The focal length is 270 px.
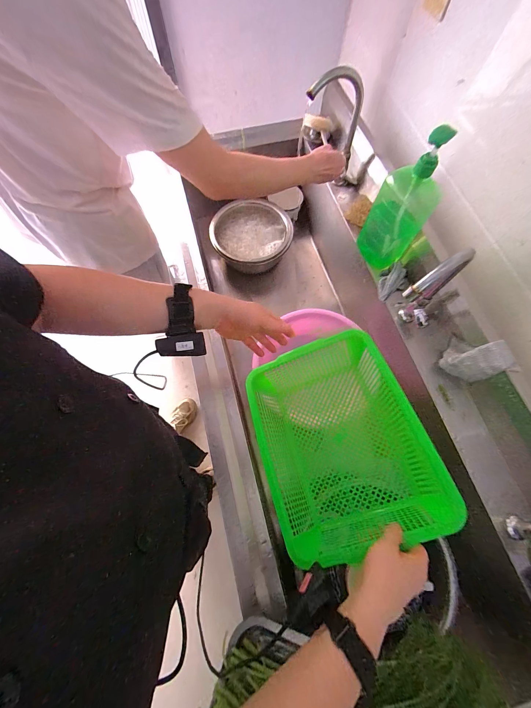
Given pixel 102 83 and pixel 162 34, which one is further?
pixel 162 34

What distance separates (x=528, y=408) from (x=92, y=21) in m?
0.815

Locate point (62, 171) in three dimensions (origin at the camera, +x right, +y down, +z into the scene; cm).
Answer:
(-34.9, -31.5, 46.2)

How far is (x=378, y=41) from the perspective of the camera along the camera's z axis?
0.934 m

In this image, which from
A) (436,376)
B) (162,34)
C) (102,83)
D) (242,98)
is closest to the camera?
(102,83)

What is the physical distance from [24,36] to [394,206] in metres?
0.605

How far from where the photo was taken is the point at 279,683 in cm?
28.4

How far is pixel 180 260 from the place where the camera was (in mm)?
877

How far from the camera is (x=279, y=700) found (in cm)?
27.3

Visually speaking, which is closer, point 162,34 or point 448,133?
point 448,133

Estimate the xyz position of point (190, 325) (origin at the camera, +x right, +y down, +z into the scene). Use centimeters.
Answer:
(-11.0, -4.1, 39.3)

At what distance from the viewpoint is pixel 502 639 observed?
47.9cm

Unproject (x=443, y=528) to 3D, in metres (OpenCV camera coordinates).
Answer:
(0.258, 0.252, 0.388)

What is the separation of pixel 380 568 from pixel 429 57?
3.577ft

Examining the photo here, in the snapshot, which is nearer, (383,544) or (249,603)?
(383,544)

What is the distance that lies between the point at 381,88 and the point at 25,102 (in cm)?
91.6

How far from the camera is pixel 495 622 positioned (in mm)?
501

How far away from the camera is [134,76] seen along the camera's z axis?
1.094 ft

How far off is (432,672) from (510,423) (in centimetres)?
40.8

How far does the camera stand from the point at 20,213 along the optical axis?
0.543 m

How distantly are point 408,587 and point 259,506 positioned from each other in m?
0.262

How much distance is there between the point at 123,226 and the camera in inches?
23.90

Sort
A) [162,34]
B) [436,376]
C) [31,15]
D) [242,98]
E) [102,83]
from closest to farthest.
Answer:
[31,15] < [102,83] < [436,376] < [162,34] < [242,98]
